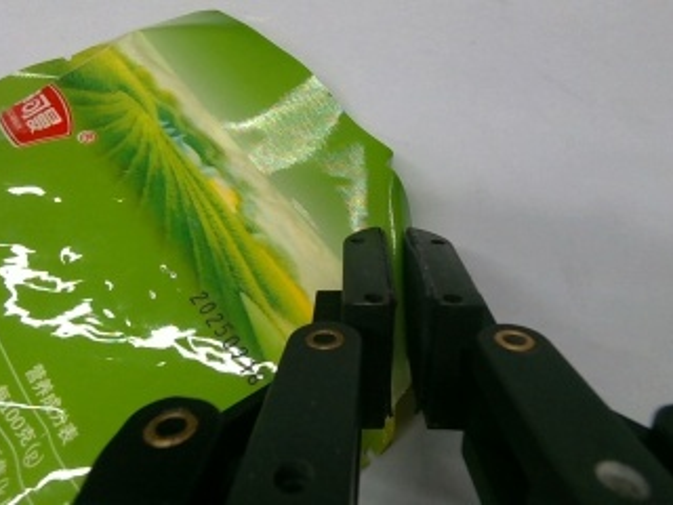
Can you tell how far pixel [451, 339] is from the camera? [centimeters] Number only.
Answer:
7.5
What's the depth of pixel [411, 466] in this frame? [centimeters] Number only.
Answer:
10.3
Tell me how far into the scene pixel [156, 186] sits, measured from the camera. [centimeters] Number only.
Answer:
11.7
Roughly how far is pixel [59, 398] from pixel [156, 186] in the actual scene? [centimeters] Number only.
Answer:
5.3
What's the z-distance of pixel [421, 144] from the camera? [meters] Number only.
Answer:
0.141
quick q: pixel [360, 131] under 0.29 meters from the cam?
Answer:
yes
